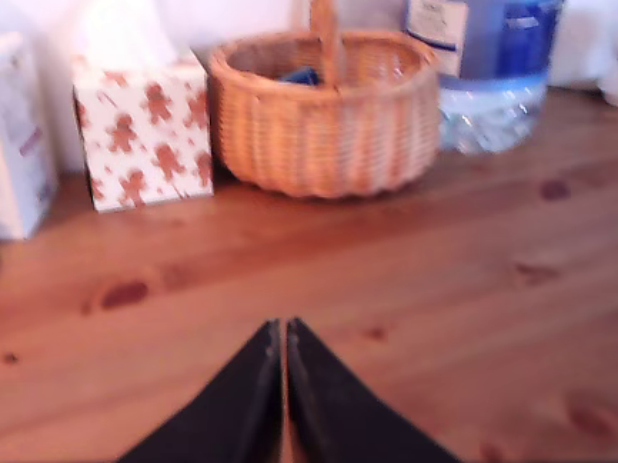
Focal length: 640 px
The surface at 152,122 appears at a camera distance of five hundred fifty-six millimetres.
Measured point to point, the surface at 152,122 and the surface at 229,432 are five hundred millimetres apart.
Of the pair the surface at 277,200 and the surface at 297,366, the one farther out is the surface at 277,200.
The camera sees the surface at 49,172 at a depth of five hundred eighty-five millimetres.
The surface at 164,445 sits eighty-five millimetres from the camera.
